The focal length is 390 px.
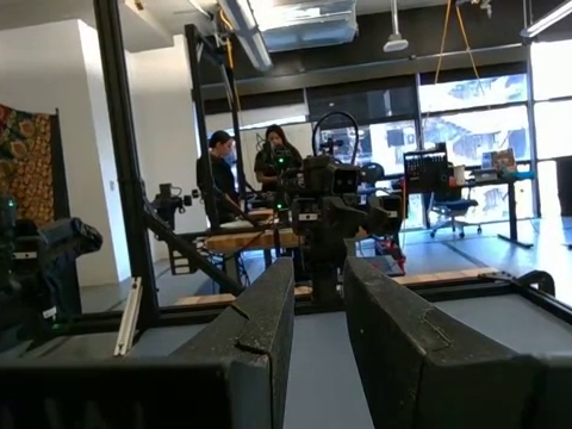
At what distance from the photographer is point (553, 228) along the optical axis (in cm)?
394.9

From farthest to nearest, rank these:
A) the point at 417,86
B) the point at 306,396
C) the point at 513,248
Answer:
the point at 417,86 → the point at 513,248 → the point at 306,396

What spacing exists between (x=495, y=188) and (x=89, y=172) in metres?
3.925

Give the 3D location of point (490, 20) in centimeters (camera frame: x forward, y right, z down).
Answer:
(443.6, 239.1, -226.3)

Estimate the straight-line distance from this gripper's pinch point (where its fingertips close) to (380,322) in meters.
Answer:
0.036

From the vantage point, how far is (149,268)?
0.790 m

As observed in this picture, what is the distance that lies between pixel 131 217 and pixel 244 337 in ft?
2.497

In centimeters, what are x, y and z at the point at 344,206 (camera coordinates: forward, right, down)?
(56.3, 8.6, -1.1)

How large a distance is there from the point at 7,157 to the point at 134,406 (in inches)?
123.09

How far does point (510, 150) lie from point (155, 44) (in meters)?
3.735

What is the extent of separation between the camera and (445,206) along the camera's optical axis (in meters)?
3.707

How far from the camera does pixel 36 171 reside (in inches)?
104.63

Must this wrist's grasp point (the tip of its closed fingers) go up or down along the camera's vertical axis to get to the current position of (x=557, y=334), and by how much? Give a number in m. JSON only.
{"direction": "down", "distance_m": 0.160}

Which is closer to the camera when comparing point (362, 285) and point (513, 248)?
point (362, 285)

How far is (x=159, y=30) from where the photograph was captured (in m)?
3.827

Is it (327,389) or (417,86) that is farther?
(417,86)

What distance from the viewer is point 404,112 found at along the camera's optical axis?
4688 millimetres

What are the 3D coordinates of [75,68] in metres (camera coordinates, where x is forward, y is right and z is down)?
(3.495, -1.901, -1.320)

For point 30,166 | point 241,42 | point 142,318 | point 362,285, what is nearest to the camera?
point 362,285

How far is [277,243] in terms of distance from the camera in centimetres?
173.6

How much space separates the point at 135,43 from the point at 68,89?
0.915 m

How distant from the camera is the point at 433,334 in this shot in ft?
0.207

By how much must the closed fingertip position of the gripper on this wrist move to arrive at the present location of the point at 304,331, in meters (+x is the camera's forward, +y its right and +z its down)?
(0.566, 0.020, 0.187)

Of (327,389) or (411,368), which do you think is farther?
(327,389)

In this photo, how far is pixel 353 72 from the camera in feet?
15.376

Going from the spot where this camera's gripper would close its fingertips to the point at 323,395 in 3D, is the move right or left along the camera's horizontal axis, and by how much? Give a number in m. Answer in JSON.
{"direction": "right", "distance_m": 0.035}

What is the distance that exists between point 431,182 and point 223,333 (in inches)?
151.32
